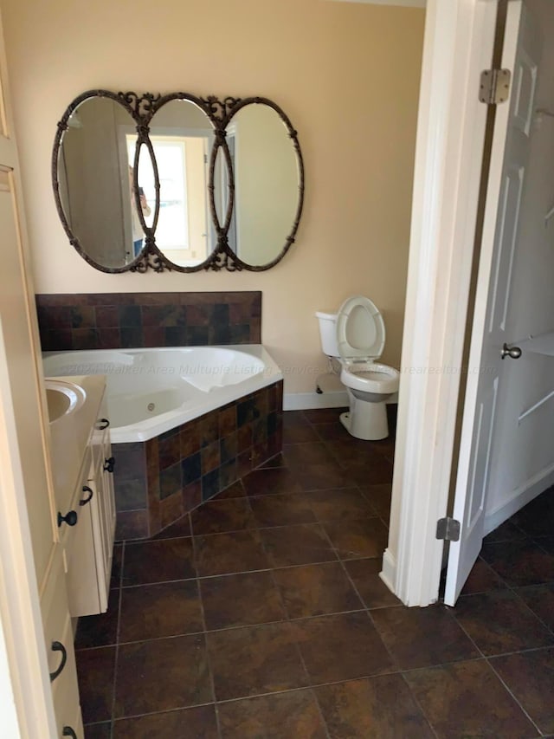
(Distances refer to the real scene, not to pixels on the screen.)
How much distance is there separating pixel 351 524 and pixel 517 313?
1211 millimetres

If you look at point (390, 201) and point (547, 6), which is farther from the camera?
point (390, 201)

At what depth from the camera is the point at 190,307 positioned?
149 inches

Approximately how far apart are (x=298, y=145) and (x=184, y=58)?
0.85 meters

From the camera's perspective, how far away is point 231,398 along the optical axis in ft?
9.61

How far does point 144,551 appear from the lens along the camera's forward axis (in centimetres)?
242

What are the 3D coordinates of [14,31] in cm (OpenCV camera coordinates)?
(-149, -191, 316)

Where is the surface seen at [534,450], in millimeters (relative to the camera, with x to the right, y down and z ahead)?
(1301, 407, 2818)

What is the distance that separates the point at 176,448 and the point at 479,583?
142cm

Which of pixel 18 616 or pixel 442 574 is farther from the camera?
pixel 442 574

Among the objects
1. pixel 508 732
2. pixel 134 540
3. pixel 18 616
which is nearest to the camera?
pixel 18 616

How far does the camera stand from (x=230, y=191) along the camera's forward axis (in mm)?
3639

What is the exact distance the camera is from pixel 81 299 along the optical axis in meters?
3.62

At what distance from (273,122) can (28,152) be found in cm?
151

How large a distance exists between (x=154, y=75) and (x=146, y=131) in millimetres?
322

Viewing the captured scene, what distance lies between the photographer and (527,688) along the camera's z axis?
5.72ft

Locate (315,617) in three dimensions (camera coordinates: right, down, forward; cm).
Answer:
(14, 91, 205)

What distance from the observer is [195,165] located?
3568mm

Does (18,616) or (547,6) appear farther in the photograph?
(547,6)

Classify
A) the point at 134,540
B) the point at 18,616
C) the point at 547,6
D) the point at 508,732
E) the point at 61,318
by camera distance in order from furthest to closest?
the point at 61,318, the point at 134,540, the point at 547,6, the point at 508,732, the point at 18,616

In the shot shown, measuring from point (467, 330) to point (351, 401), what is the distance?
1.87 m

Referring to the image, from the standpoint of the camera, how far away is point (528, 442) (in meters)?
2.74

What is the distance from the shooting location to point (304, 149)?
12.1 ft
